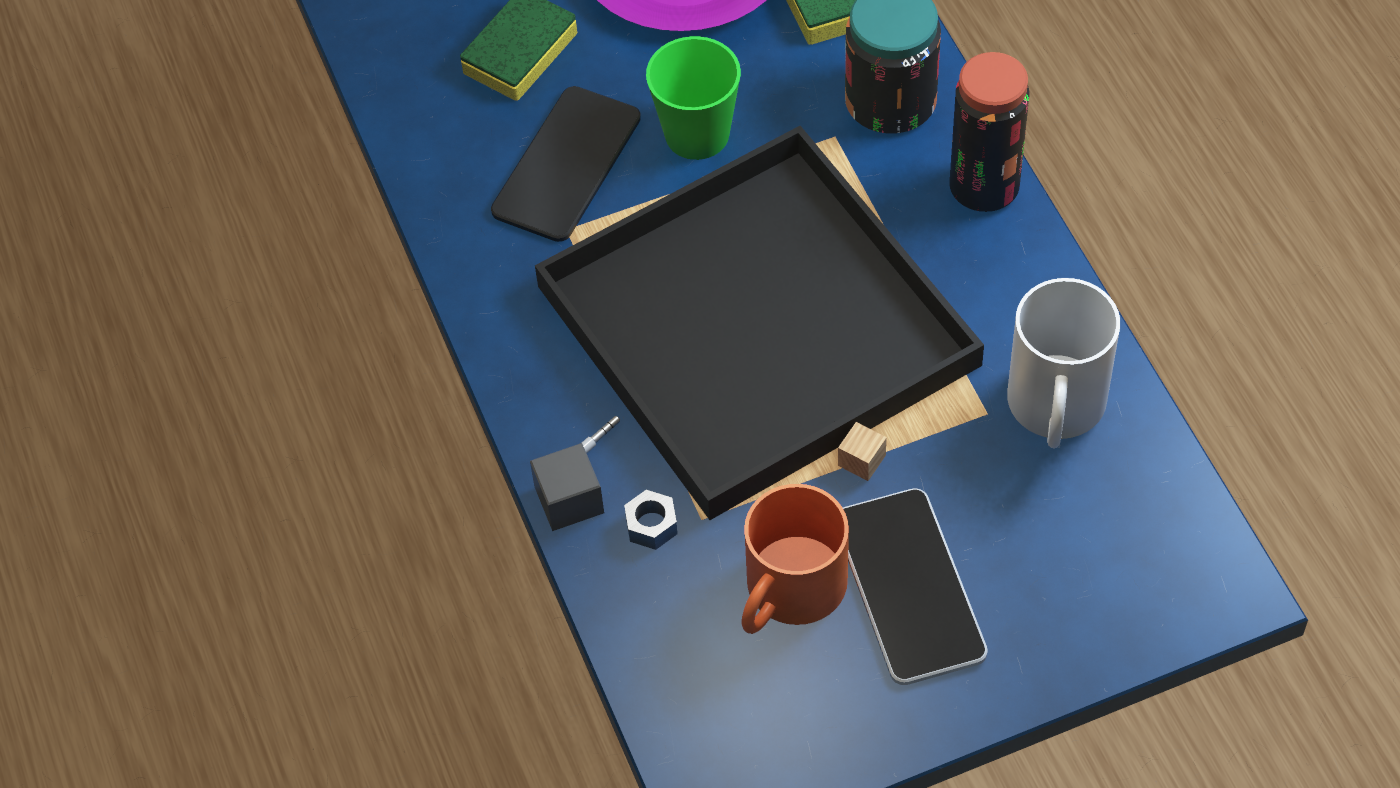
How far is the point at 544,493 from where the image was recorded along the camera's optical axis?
2.067 meters

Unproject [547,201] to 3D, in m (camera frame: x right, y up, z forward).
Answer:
(-0.132, 0.166, 2.264)

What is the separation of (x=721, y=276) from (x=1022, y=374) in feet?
0.948

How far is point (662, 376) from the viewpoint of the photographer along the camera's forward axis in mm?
2170

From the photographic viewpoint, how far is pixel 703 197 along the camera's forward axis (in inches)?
88.83

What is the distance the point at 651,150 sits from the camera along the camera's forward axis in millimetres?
2300

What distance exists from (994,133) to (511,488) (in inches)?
19.30

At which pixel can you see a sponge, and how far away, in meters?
[518, 45], 2.336 meters

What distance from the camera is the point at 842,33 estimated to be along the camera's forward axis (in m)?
2.357

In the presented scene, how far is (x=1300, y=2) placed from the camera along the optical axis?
338.7cm

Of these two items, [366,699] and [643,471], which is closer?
[643,471]

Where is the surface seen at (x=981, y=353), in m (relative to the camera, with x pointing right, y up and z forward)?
(0.230, 0.033, 2.149)

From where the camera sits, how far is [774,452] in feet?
6.978

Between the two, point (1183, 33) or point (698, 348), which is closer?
point (698, 348)

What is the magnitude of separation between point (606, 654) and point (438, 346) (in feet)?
3.837

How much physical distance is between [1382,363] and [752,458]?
1.231 m

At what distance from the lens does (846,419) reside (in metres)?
2.107

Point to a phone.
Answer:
(566, 163)

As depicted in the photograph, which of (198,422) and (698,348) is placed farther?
(198,422)
